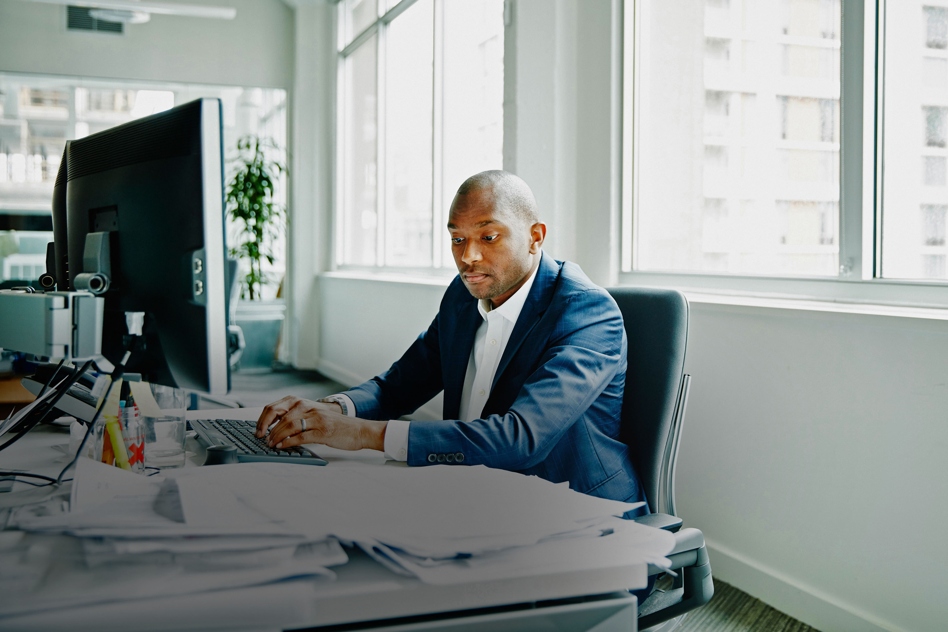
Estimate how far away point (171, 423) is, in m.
1.099
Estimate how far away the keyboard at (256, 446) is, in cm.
113.3
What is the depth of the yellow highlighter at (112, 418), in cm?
99.3
